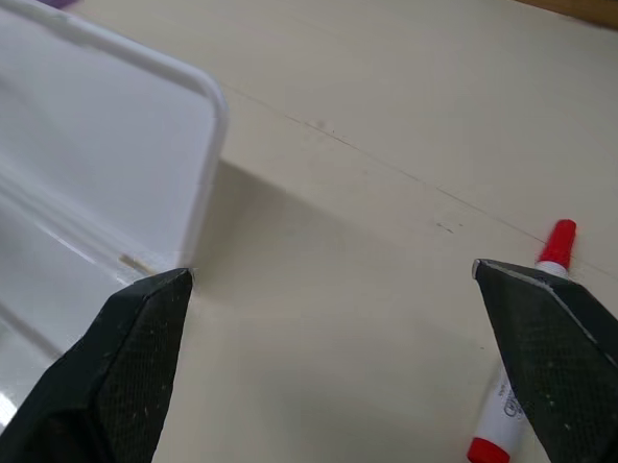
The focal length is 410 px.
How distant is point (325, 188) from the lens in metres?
0.238

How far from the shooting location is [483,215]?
0.759ft

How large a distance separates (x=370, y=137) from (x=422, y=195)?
0.177 ft

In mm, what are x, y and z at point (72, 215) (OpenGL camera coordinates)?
(-121, 8, -206)

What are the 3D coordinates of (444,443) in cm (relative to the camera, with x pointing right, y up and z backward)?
(5.1, -8.0, -15.6)

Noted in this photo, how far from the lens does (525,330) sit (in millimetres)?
81

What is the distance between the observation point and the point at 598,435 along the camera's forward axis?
0.062m

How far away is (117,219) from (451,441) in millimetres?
174

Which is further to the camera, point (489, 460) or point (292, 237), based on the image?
point (292, 237)

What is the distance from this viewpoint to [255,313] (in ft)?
0.612

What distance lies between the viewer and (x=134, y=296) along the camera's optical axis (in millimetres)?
74

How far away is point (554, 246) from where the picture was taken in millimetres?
215

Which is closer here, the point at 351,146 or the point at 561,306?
the point at 561,306

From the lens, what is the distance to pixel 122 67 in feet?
0.536

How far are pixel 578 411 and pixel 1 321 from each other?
215 mm

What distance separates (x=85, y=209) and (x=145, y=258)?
4.3cm

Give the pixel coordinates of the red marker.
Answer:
[498, 420]

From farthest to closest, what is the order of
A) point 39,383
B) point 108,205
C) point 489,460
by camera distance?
1. point 108,205
2. point 489,460
3. point 39,383
